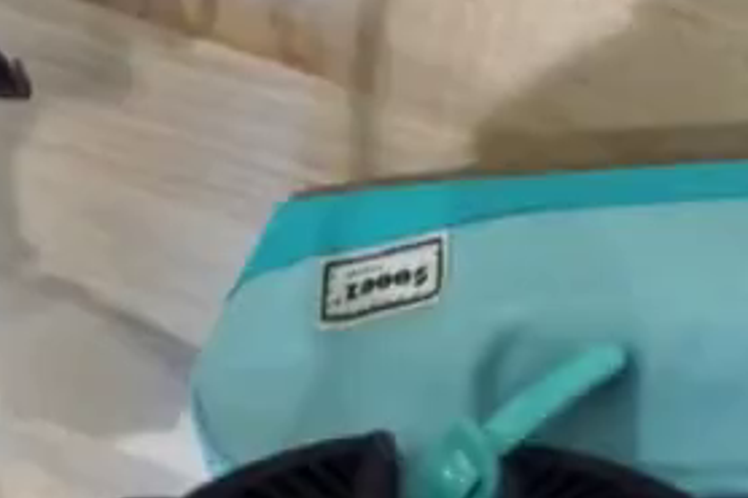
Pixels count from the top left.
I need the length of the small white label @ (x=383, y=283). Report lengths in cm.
Maybe 3.2 cm.
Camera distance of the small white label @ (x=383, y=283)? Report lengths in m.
I'd estimate 0.233 m.
